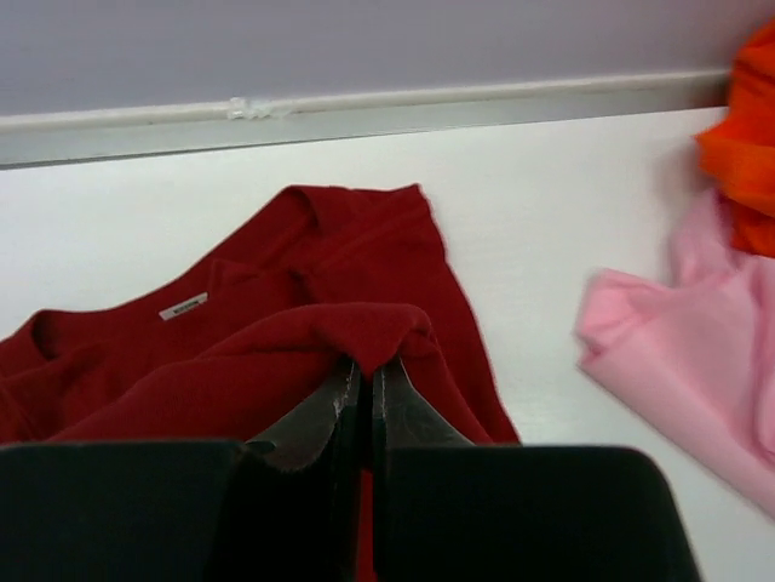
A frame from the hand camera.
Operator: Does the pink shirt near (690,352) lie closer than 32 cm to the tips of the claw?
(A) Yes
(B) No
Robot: A
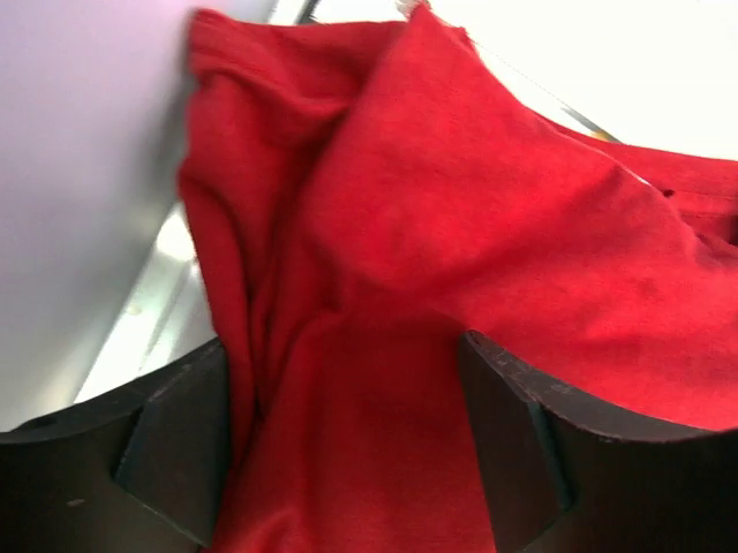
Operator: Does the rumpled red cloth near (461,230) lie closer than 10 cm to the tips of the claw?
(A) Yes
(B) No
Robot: A
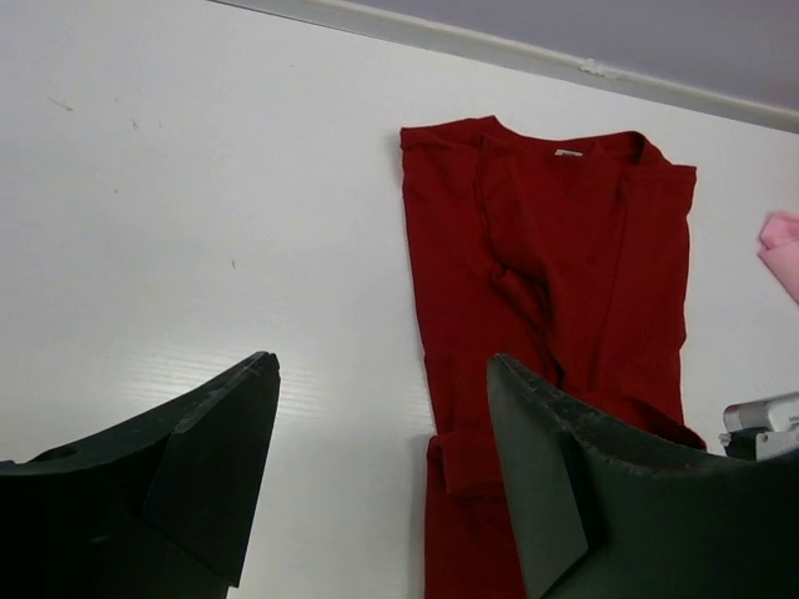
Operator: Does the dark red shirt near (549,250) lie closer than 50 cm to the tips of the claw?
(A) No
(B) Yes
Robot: B
